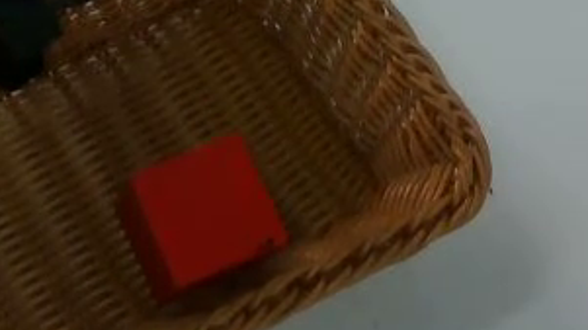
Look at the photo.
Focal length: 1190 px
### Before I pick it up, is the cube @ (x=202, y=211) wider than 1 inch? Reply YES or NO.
YES.

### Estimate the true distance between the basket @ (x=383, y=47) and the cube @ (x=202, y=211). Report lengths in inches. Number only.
4.5

